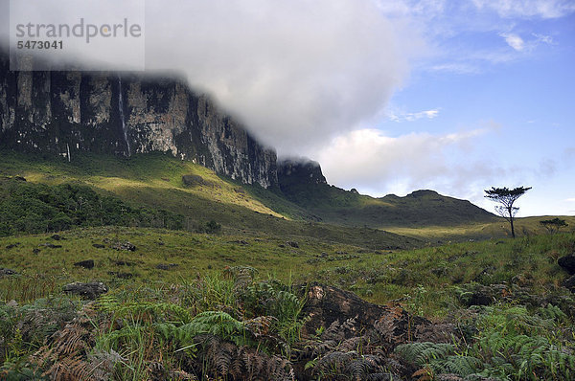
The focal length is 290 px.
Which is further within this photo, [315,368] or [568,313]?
[568,313]

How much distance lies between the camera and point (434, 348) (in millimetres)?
3119

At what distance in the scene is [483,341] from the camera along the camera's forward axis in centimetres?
316

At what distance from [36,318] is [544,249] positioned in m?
15.0

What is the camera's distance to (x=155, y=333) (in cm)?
310

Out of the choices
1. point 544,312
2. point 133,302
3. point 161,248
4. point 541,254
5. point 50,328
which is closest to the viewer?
point 50,328

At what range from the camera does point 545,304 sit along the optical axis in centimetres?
680

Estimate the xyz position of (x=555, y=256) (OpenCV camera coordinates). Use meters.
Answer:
(9.35, 2.29, 9.99)

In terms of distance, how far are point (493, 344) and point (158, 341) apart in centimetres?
355

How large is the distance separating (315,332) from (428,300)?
21.5 feet

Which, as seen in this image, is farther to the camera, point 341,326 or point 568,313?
point 568,313

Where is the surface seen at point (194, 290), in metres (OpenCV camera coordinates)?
(-1.34, 1.44, 4.11)

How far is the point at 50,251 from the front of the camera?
3441 centimetres

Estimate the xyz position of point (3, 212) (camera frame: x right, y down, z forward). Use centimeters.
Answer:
(-6351, 503, 6397)

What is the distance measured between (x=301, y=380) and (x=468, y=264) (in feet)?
39.0

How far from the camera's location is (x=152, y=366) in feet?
8.74

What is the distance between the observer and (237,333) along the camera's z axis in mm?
3299

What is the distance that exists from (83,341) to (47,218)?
85.6 meters

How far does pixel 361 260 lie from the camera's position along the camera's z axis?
71.3ft

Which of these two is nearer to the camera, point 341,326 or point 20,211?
point 341,326

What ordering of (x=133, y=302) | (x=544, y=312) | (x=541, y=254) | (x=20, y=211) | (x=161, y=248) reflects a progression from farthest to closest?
1. (x=20, y=211)
2. (x=161, y=248)
3. (x=541, y=254)
4. (x=544, y=312)
5. (x=133, y=302)

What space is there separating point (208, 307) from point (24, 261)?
38143mm

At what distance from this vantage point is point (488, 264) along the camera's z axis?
11.3 m
